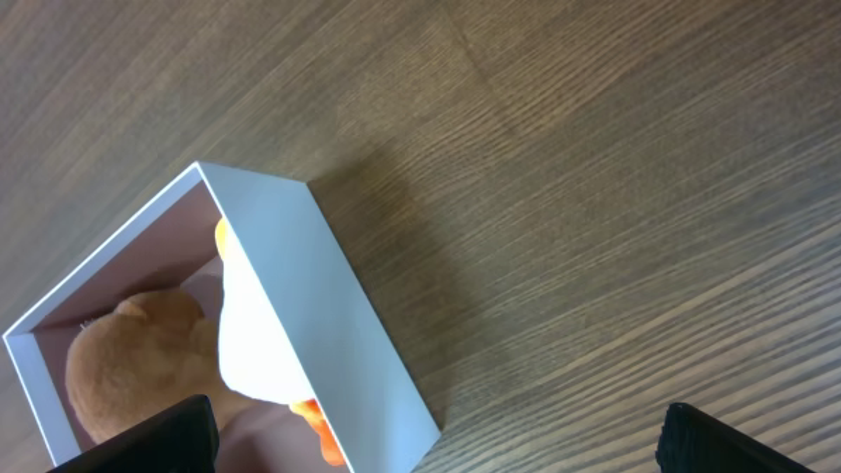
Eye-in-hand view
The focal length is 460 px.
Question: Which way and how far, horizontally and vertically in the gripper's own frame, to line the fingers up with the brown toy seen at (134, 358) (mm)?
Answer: The gripper should go 193mm to the left and 104mm down.

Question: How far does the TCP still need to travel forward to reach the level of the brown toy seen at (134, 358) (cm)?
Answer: About 15.3cm.

